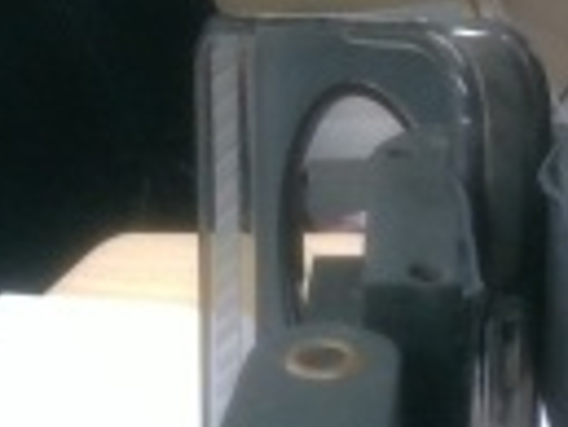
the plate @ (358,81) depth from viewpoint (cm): 12
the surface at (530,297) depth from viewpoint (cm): 10
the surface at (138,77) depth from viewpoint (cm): 159
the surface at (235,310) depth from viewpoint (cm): 15
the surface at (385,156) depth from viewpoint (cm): 11
